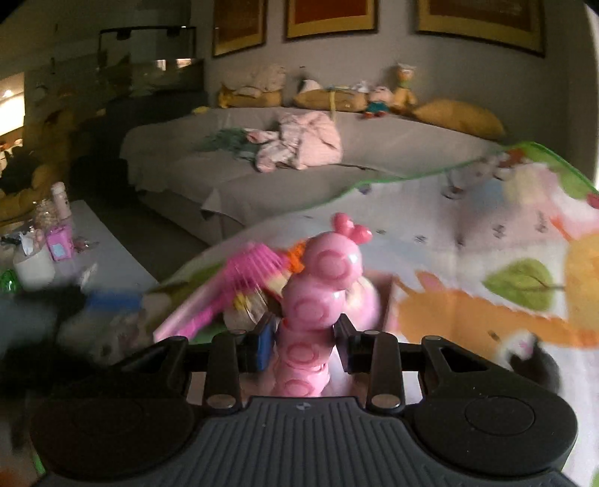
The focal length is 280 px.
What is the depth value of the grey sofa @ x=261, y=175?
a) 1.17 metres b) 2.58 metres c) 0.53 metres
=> a
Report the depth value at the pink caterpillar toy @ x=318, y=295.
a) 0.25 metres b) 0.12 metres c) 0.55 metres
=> b
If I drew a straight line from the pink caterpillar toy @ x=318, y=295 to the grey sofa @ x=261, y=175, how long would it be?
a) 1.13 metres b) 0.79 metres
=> a
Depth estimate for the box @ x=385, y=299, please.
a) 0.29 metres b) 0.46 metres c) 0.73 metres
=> a
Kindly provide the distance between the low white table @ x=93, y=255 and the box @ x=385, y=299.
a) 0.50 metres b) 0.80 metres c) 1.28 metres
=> b
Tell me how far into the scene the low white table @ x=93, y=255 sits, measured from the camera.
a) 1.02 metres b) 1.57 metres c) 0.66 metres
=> c
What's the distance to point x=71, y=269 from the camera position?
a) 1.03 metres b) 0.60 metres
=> b
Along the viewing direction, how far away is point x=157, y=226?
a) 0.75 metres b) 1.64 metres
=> b
